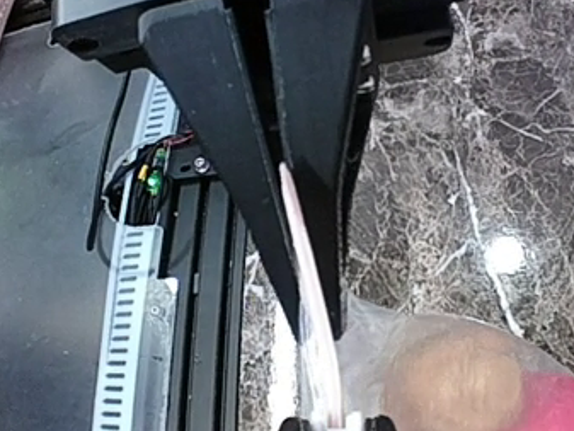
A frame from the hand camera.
| camera depth of the spot at pixel column 97, row 205 (inches) | 21.7 |
| camera depth of the spot at pixel column 266, row 261 (inches) | 4.9 |
| camera depth of the spot at pixel column 329, row 246 (inches) | 4.7 |
| camera depth of the spot at pixel column 239, row 157 (inches) | 4.6 |
| camera depth of the spot at pixel column 9, row 406 (inches) | 18.8 |
| camera depth of the spot at pixel column 554, row 280 (inches) | 15.7 |
